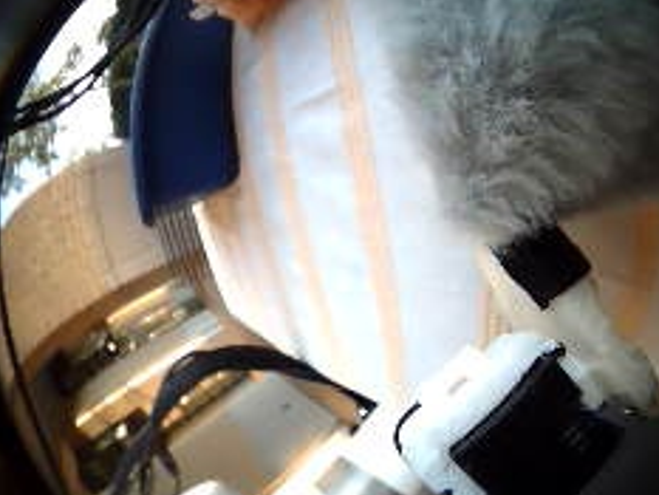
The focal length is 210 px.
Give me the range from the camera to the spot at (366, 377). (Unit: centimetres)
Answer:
17.0 cm
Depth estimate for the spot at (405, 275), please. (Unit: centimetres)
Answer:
10.5 cm
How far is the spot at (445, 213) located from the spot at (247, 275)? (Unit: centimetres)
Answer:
26.2 cm
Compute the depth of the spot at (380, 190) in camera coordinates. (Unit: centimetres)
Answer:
10.0 cm
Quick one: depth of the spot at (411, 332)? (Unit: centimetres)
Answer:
11.4 cm
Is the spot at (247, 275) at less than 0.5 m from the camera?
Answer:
Yes
